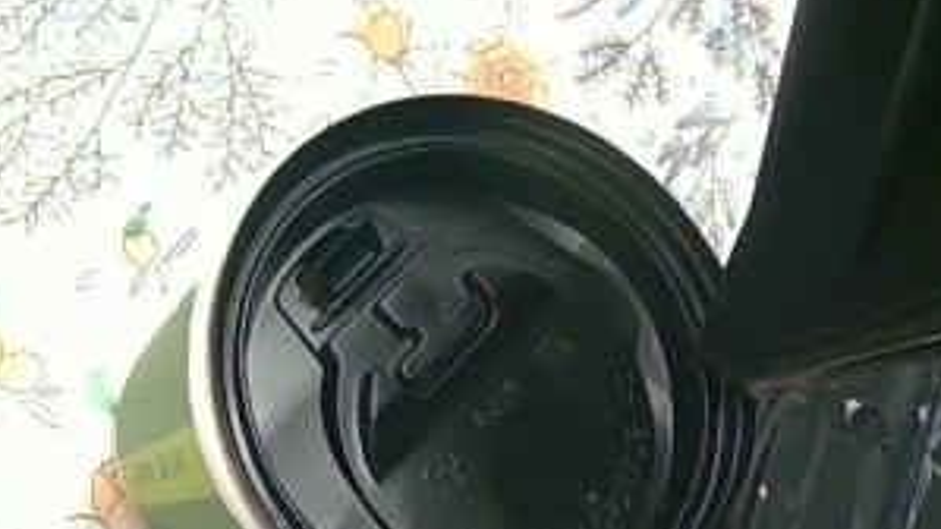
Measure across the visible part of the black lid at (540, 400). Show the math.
Physical size ≈ 9.1 cm
Endpoints: (233, 242), (731, 498)
Apparent size = √((731 − 233)² + (498 − 242)²) = 560 px
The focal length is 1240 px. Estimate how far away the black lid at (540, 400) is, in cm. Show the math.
Distance from the camera = focal length × physical size / apparent size = 1240 × 9.1 / 560 = 20.1 cm
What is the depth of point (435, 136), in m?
0.203
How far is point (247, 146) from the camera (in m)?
0.302
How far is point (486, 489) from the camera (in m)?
0.201
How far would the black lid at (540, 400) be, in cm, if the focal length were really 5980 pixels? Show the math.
Distance from the camera = focal length × physical size / apparent size = 5980 × 9.1 / 560 = 97.2 cm
